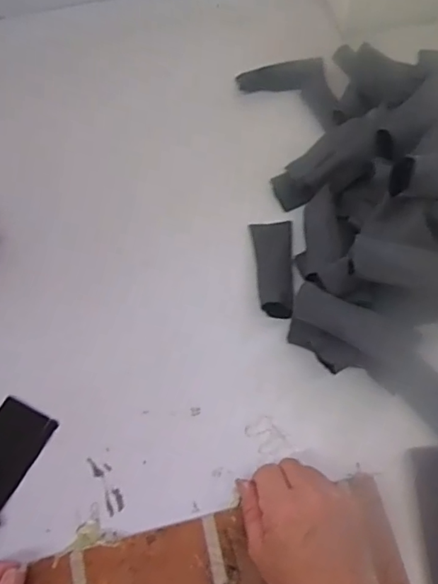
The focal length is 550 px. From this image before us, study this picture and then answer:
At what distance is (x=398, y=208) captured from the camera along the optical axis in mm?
483

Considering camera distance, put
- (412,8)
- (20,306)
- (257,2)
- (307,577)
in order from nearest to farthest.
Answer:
1. (307,577)
2. (20,306)
3. (412,8)
4. (257,2)

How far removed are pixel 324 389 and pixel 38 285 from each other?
328mm

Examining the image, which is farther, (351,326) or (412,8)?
(412,8)

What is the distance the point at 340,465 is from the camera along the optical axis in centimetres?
44.6

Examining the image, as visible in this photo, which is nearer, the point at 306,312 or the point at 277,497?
the point at 277,497

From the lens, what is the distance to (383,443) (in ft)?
1.49

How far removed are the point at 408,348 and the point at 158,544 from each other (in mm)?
262

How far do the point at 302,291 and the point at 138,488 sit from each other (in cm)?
21.5

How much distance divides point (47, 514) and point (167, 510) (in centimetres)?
9.7

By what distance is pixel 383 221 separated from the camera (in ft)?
1.62

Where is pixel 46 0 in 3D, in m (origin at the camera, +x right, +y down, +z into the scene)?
(-0.329, -0.559, 1.106)

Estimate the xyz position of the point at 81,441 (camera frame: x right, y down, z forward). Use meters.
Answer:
(-0.119, 0.130, 0.483)

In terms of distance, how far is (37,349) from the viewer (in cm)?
57.4

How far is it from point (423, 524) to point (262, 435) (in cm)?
14.6

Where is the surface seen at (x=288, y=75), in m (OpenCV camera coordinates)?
(0.086, -0.265, 0.685)

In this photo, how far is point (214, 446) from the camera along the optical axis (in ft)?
1.55

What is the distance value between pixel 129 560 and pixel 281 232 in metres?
0.34

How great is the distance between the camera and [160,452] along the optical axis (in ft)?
1.56

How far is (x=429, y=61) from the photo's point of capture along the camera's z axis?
58.5 cm

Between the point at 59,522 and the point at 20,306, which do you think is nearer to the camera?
the point at 59,522

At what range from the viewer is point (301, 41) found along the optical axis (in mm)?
904

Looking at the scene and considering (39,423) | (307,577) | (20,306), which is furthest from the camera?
(20,306)
